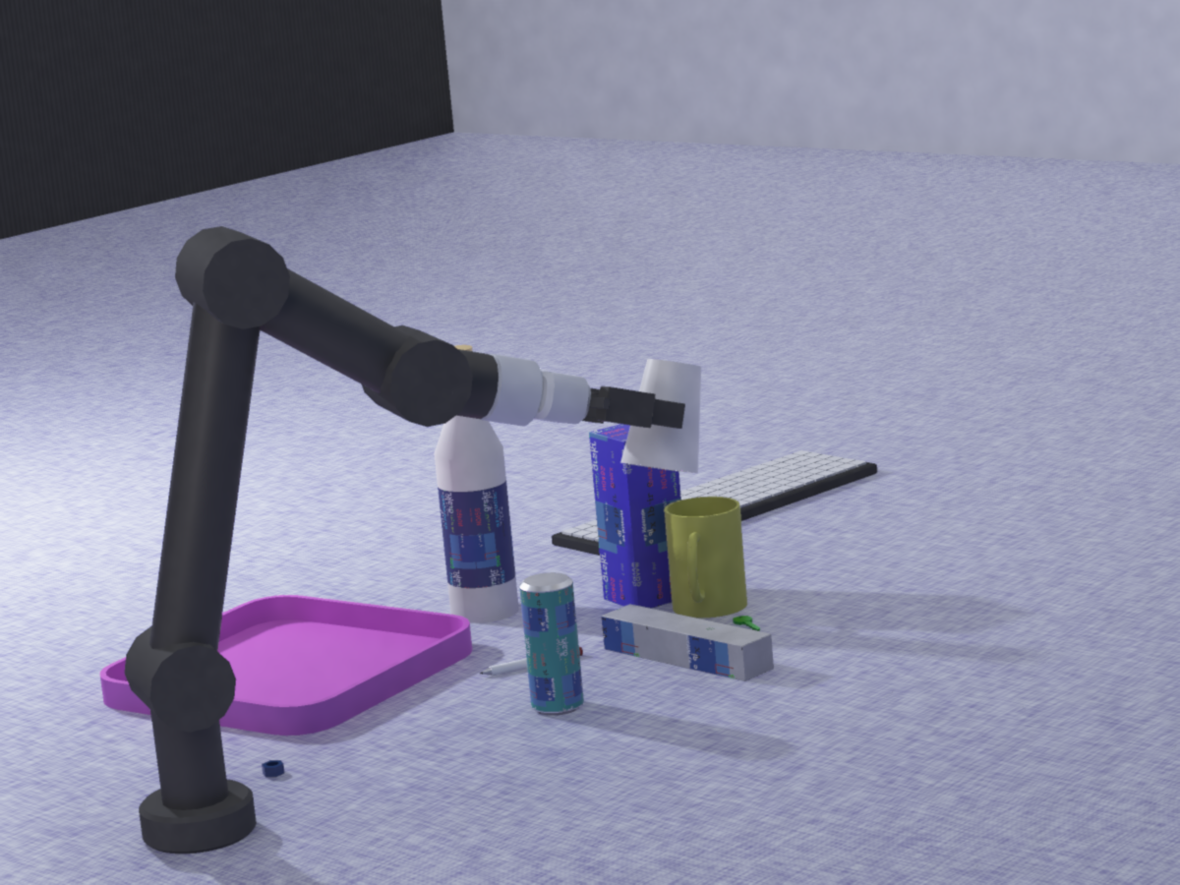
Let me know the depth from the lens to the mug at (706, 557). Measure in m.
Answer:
The depth is 3.14 m.
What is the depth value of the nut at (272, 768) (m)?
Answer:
Approximately 2.79 m.
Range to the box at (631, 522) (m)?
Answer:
I'd estimate 3.17 m.
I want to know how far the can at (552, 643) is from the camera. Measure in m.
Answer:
Roughly 2.87 m from the viewpoint.
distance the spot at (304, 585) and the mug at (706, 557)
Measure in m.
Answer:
Roughly 0.53 m in a straight line.
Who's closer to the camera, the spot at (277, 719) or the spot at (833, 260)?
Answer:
That's the spot at (277, 719).
